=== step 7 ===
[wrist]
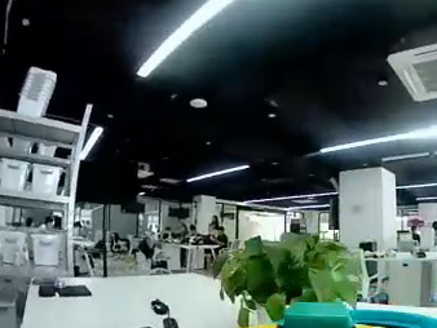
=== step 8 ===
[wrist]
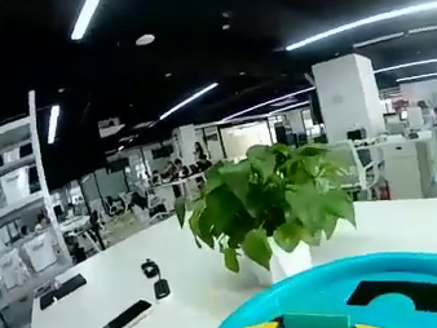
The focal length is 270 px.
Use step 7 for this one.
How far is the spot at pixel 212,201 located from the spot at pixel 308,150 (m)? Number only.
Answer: 2.57
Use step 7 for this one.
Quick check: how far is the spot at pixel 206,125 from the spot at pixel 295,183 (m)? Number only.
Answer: 2.20
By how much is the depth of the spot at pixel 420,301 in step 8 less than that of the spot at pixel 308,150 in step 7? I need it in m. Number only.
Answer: 4.37
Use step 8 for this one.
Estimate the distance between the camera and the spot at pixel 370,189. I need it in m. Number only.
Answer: 2.87
